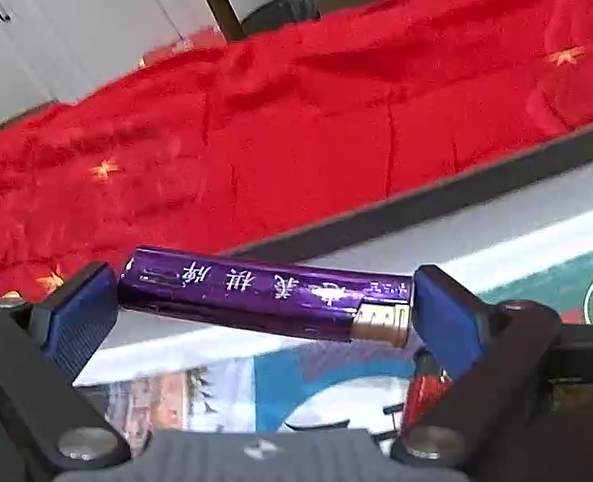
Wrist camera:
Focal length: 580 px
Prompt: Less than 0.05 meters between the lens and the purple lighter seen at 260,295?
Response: No.

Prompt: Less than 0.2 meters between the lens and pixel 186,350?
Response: No.

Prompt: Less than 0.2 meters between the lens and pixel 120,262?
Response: No.

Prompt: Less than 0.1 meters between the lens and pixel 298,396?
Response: No.

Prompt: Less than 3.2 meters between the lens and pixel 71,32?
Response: Yes.

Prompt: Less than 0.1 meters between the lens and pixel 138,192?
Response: No.

